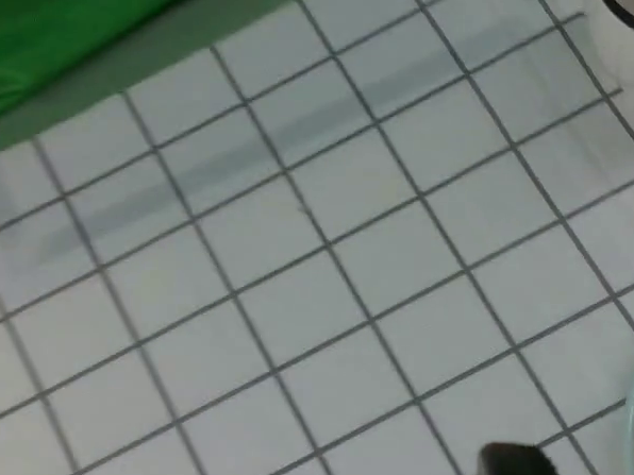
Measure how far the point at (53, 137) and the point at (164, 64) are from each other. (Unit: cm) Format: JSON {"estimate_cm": 5.9}
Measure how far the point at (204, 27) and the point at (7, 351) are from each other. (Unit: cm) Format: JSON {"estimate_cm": 16.7}
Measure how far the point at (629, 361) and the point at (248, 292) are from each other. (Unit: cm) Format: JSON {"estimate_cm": 15.8}
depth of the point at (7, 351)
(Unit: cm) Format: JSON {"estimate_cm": 41.0}
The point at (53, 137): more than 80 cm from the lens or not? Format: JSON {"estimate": false}
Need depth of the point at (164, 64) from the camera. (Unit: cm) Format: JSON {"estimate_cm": 43.7}
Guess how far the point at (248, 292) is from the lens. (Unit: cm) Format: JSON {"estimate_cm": 40.5}
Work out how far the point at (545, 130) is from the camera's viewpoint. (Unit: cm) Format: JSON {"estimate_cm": 41.1}
